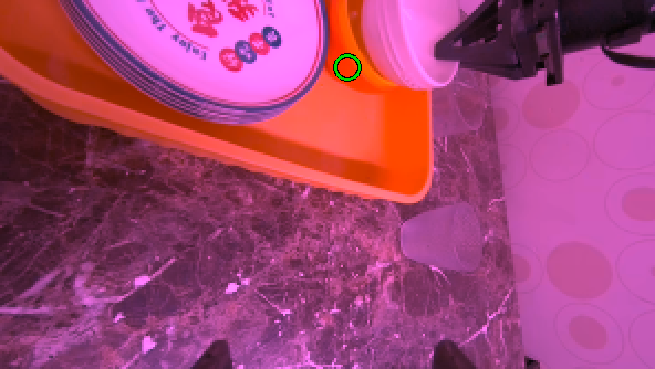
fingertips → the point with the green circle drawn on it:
10.0 inches
